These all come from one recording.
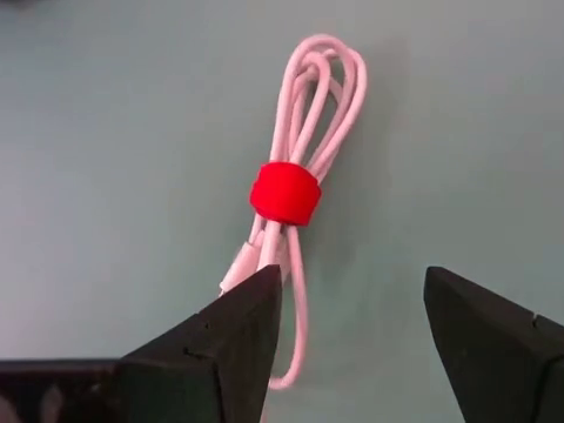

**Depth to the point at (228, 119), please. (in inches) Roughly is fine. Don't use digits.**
seven inches

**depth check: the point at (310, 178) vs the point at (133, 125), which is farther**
the point at (133, 125)

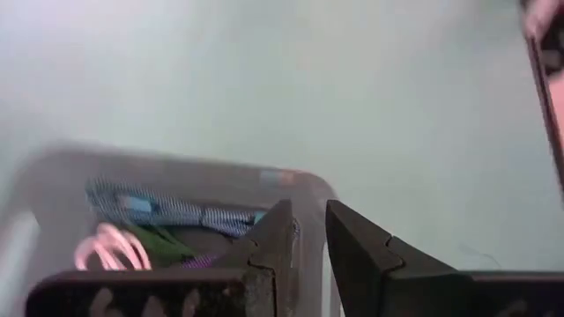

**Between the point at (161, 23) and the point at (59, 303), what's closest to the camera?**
the point at (59, 303)

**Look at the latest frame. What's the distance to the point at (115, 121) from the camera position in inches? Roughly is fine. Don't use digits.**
eleven inches

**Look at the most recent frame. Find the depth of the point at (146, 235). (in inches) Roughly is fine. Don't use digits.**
nine inches

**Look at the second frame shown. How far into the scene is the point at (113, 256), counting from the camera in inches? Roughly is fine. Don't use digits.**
eight inches

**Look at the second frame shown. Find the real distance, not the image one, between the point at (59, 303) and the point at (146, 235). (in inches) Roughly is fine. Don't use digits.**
eight inches

